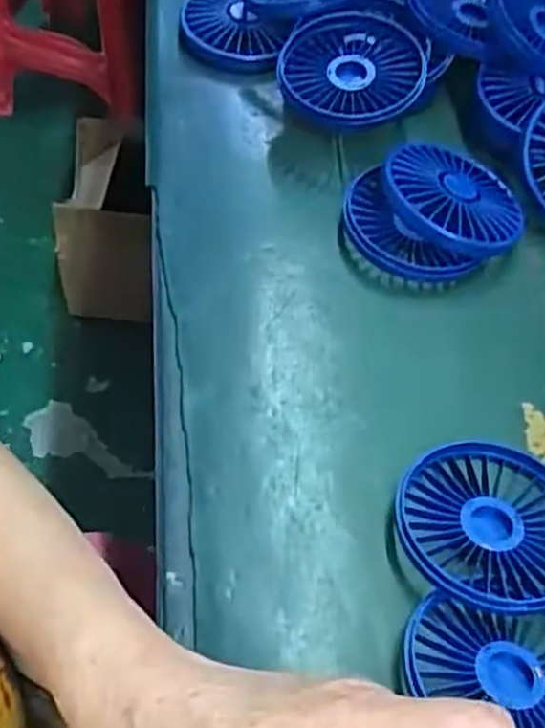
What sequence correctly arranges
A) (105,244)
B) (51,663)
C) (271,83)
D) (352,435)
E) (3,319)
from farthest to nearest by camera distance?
(3,319), (105,244), (271,83), (352,435), (51,663)

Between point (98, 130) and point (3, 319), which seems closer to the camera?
point (98, 130)

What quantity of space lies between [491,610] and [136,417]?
91.3cm

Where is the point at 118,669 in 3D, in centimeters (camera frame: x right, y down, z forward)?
(-4.7, 9.3, 22.2)

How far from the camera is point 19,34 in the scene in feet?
4.299

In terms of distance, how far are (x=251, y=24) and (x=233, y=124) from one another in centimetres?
8.4

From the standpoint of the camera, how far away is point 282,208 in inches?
18.66

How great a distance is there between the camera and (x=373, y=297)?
17.12 inches

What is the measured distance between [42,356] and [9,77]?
518 millimetres

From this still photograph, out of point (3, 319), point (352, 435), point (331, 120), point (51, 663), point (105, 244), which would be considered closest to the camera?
point (51, 663)

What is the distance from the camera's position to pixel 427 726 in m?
0.195

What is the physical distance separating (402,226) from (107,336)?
0.884 meters

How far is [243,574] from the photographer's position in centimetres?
33.6

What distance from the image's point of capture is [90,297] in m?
1.237

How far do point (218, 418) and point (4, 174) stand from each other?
117.7 cm

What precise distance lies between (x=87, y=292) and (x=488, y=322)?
91.0 cm

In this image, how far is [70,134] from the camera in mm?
1396

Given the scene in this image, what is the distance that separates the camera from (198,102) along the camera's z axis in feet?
1.701

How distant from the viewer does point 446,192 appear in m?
0.447

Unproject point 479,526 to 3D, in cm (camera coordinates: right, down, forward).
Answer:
(9.7, 7.6, 34.8)

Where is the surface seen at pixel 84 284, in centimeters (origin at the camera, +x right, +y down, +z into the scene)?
(-30.1, -12.5, 121.5)

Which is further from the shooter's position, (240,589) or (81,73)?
(81,73)

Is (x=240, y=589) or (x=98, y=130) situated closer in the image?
(x=240, y=589)
